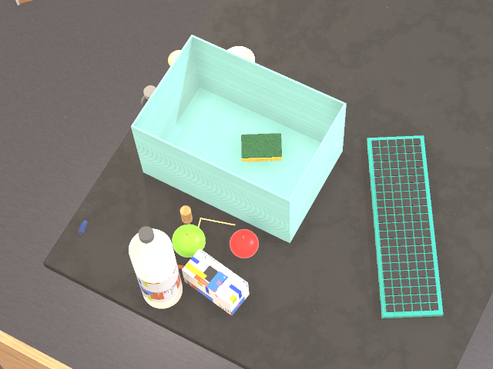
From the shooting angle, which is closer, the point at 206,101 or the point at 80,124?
the point at 206,101

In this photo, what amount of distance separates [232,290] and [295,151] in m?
0.399

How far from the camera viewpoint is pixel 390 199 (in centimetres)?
255.2

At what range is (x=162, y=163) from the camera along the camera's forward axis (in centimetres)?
251.3

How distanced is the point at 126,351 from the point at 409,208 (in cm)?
119.5

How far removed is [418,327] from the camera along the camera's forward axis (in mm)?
2434

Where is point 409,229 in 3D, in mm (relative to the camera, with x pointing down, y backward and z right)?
(99, -2518, 359)

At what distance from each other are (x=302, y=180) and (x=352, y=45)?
20.78 inches

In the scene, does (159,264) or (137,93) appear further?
(137,93)

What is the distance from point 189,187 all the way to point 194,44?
319 mm

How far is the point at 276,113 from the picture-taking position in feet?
8.606

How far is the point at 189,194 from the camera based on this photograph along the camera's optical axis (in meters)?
2.592

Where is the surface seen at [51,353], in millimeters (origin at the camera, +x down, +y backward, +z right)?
(502, -3392, -577)

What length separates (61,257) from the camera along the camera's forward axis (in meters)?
2.536

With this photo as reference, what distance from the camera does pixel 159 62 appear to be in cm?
382.0

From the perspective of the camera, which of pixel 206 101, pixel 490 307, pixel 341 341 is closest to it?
pixel 341 341

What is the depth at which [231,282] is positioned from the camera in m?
2.418
